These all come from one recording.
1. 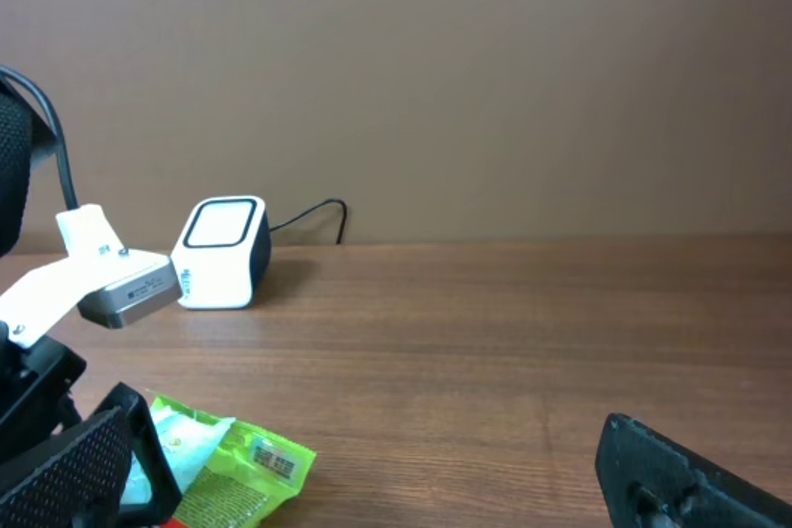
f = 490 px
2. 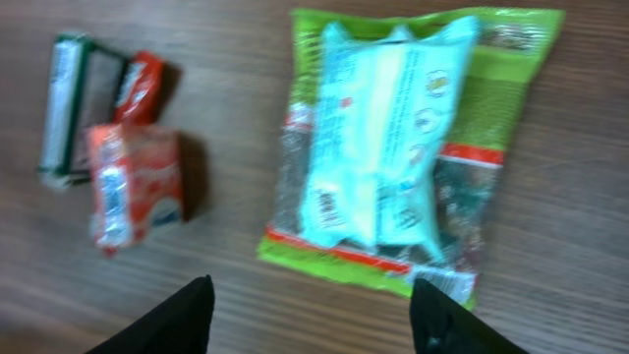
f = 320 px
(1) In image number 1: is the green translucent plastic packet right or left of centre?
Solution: Left
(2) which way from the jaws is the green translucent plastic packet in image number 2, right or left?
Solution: Right
